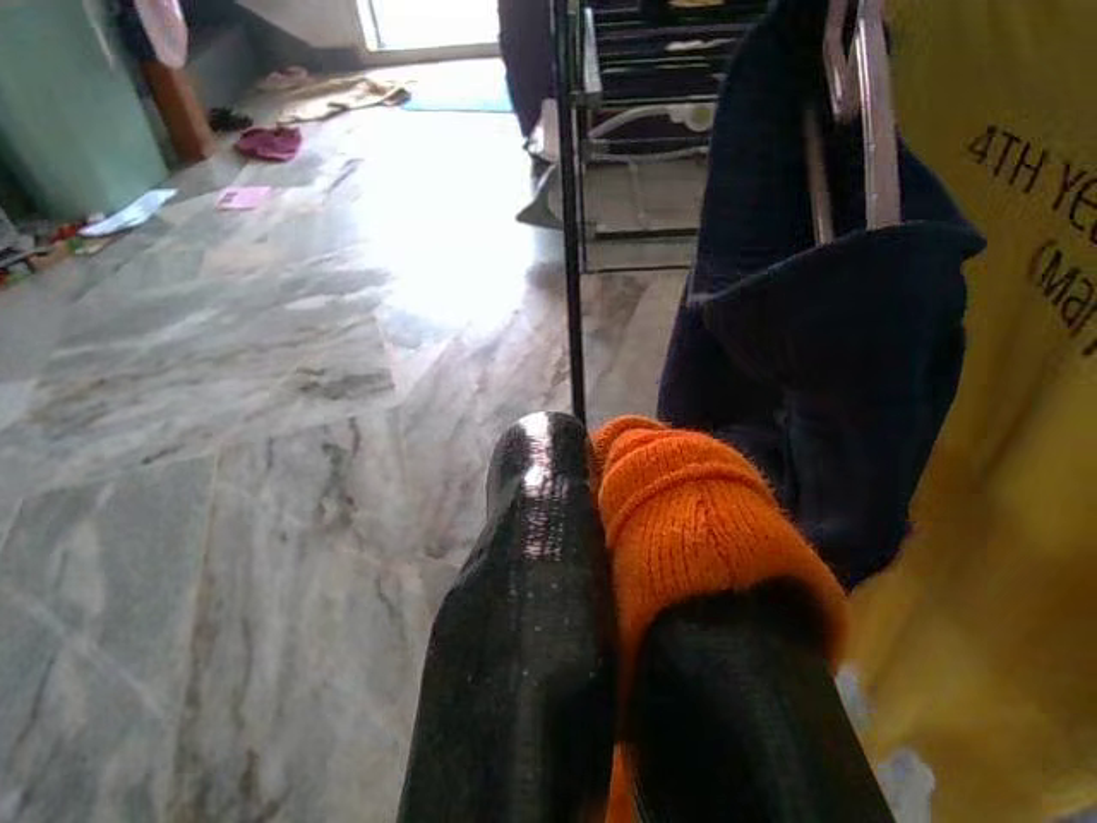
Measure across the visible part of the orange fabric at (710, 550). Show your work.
Physical size ≈ 1.7 cm
Edge pixels: (613, 561), (804, 541)
Size in the image = √((804 − 613)² + (561 − 541)²) = 192 px
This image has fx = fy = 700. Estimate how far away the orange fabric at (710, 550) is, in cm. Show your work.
Distance = focal length × physical size / size in the image = 700 × 1.7 / 192 = 6.2 cm
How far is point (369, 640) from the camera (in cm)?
88.3
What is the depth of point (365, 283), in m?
1.486
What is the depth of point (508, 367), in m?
1.265
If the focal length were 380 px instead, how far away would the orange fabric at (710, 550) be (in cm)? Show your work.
Distance = focal length × physical size / size in the image = 380 × 1.7 / 192 = 3.4 cm
